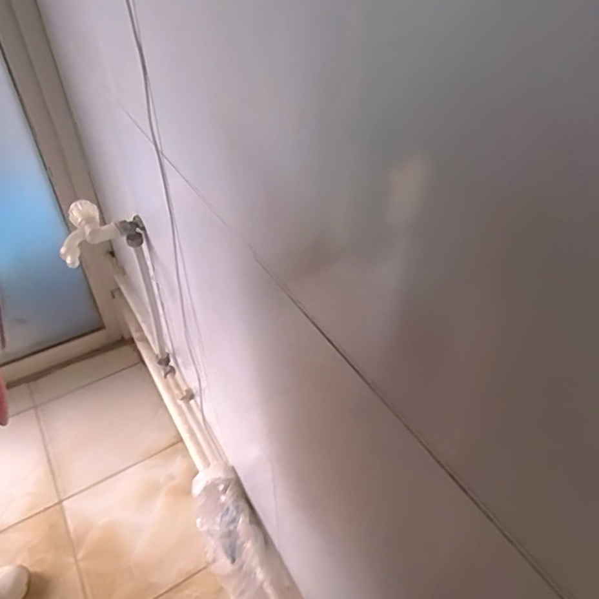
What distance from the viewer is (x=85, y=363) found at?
1454 millimetres

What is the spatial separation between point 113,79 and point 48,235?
0.762m

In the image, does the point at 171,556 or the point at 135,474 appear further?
the point at 135,474

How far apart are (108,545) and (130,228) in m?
0.733

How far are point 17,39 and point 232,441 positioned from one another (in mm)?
854

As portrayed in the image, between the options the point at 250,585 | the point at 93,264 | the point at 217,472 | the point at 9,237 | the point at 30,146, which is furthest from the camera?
the point at 93,264

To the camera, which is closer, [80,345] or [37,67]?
[37,67]

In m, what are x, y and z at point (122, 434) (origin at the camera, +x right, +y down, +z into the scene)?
(-0.446, 0.342, 1.278)

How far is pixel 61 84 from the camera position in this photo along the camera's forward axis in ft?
3.344

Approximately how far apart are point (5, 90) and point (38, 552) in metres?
0.965

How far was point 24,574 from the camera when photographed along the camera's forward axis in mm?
1027

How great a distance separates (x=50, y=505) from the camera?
3.799ft

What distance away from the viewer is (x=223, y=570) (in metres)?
0.885

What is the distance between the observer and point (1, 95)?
1020 millimetres

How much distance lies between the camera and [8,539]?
1103mm

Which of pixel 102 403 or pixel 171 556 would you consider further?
pixel 102 403

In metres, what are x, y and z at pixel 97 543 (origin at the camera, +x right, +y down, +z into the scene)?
(-0.437, 0.529, 1.095)

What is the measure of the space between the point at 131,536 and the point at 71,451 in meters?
0.294

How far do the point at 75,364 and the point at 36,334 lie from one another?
0.146m

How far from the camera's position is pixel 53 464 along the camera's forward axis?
4.047 feet

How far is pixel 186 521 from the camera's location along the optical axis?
1.112 metres

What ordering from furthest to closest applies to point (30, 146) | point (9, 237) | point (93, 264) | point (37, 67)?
point (93, 264) > point (9, 237) > point (30, 146) > point (37, 67)

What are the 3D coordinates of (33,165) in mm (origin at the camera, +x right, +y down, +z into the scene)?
(-589, -296, 1118)
